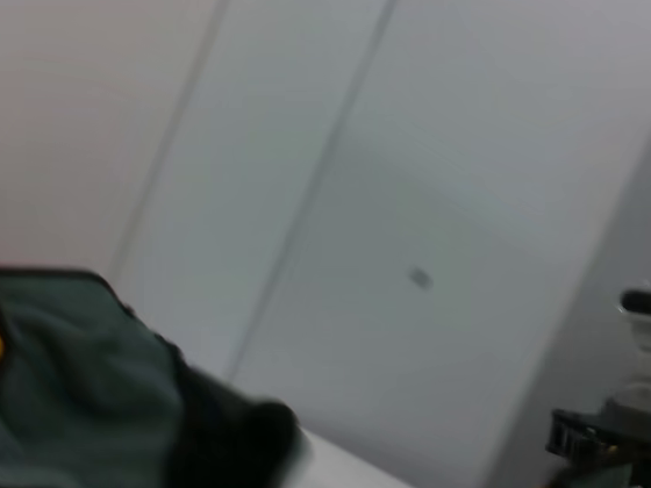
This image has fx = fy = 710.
> Please report the distance between the lens and the spot at pixel x=142, y=392. Report lengths in centimeters.
44.7
> Give me the depth of the spot at pixel x=376, y=93. Report lengths in centimeters.
89.3
> Camera-to-spot at pixel x=322, y=266 range? Report lengths in centimeters.
91.9
> Work out how far the spot at pixel x=226, y=200 is from the camera's viewpoint. Report lengths in centimeters.
87.3
> Checking: how far is the spot at pixel x=613, y=148 from my camera right now? Report lengths in centimeters.
91.0
